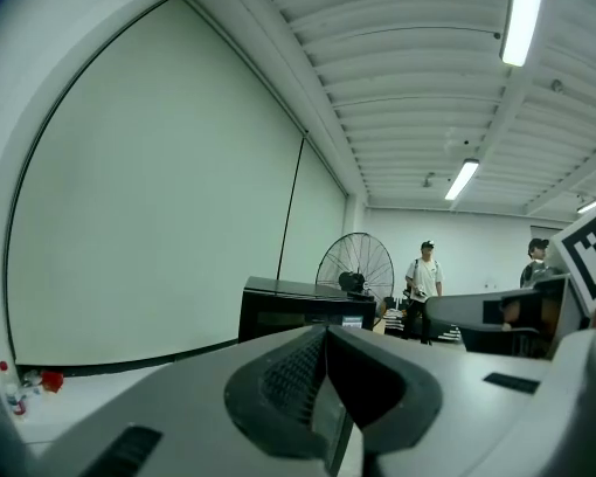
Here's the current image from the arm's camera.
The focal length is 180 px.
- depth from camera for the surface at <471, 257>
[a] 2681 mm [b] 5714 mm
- a
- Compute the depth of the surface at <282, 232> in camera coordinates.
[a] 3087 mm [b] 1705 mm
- b
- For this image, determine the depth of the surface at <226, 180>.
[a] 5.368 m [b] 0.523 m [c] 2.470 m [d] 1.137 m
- d
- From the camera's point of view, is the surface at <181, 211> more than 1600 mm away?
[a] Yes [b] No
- b
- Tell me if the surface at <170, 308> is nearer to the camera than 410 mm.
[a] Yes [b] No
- b
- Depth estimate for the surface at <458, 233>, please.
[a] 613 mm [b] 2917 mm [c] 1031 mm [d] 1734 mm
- b
